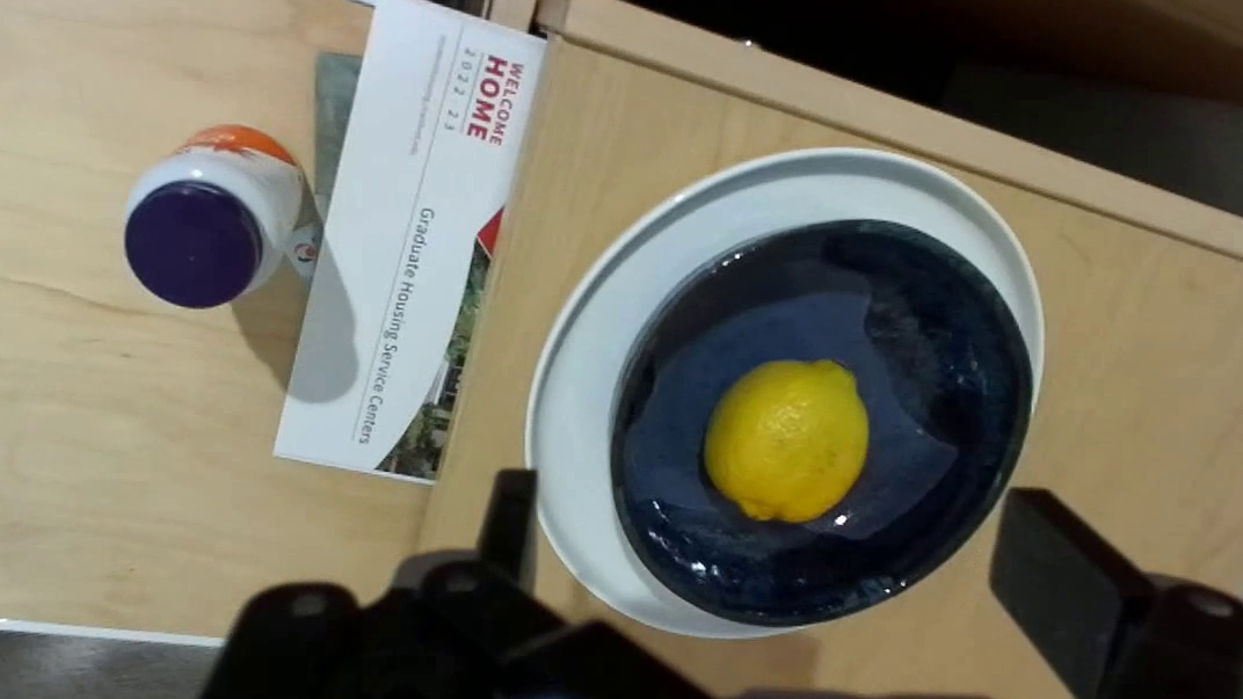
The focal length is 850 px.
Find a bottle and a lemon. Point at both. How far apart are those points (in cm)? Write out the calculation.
Bottle: at (211, 235), depth ~ 27.3 cm
Lemon: at (789, 421), depth ~ 35.7 cm
Gap in the image plane ~ 21.0 cm
Depth gap = 35.7 - 27.3 = 8.4 cm
Straight-line distance = sqrt(gap in the image plane**2 + depth gap**2) = sqrt(21.0**2 + 8.4**2) = 22.6 cm
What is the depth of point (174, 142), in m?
0.351
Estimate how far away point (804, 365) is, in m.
0.366
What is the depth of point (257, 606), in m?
0.106
